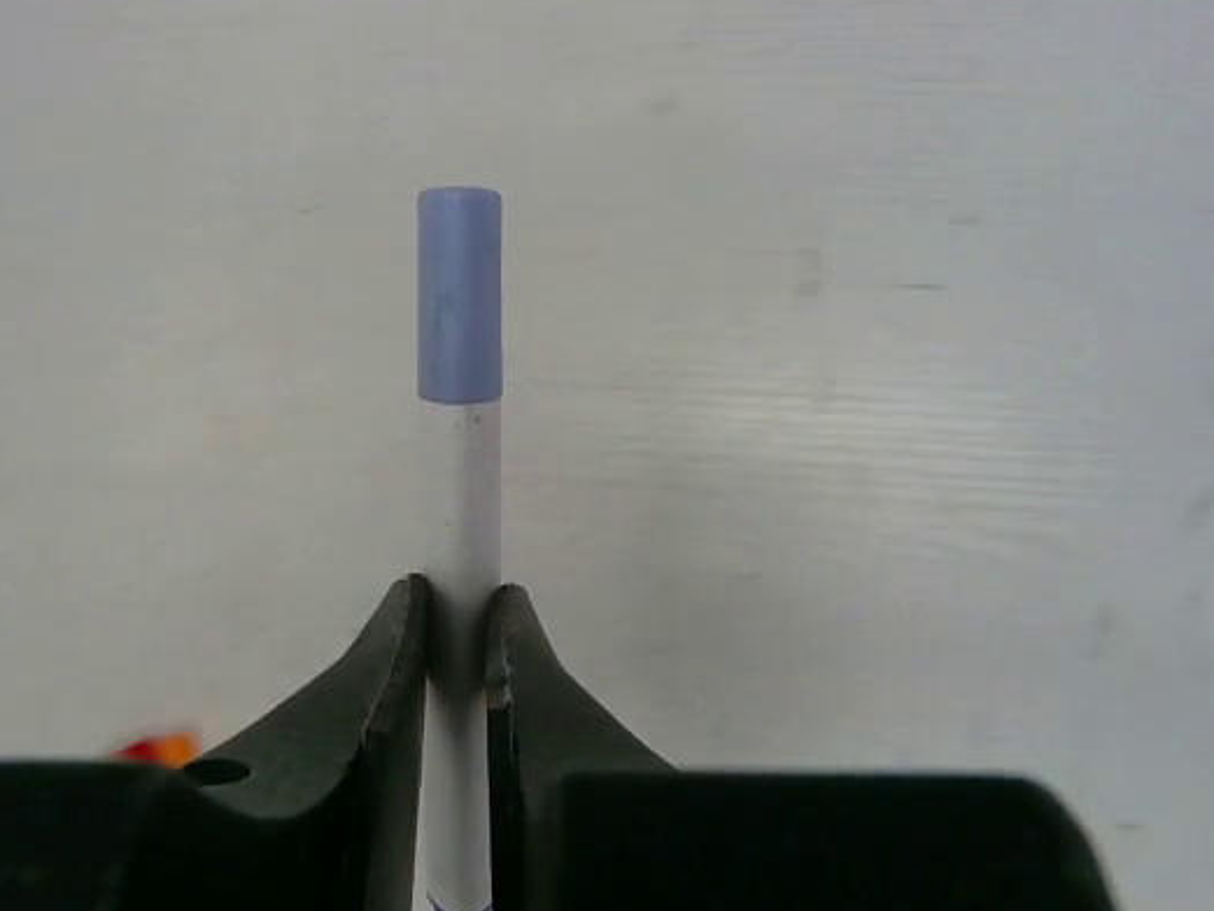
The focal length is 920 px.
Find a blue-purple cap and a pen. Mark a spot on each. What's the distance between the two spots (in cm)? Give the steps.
Blue-purple cap: pixel (460, 297), depth ≈ 12.9 cm
Pen: pixel (474, 490), depth ≈ 13.6 cm
Difference across the image ≈ 2.7 cm
Depth difference = 13.6 − 12.9 = 0.7 cm
Straight-line distance = √(difference across the image² + depth difference²) = √(2.7² + 0.7²) = 2.8 cm
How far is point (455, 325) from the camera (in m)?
0.130
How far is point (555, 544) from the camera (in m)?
0.292
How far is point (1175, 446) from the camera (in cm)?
25.1
